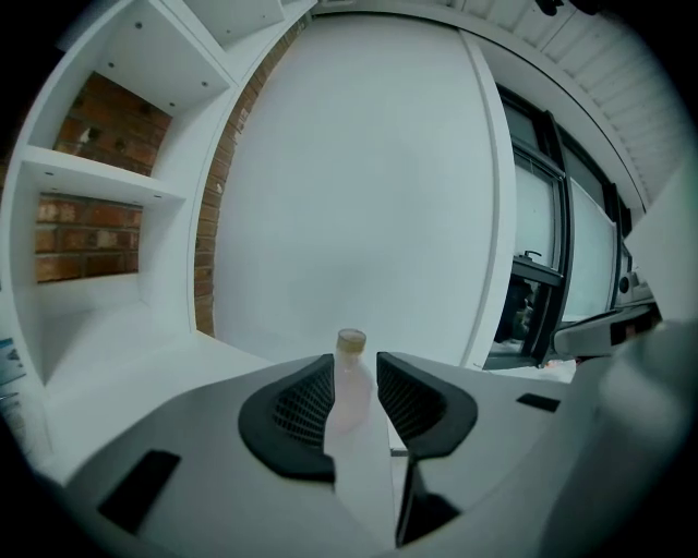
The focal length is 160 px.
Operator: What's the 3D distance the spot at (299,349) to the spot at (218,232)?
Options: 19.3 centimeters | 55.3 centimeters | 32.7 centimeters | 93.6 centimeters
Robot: 55.3 centimeters
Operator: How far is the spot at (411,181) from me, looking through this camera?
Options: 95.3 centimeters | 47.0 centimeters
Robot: 47.0 centimeters
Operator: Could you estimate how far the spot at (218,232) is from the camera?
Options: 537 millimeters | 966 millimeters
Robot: 537 millimeters
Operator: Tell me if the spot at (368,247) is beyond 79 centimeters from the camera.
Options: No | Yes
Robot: No
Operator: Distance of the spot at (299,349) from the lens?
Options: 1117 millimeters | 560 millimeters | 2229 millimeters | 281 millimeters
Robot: 560 millimeters
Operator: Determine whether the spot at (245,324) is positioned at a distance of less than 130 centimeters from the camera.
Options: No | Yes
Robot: Yes
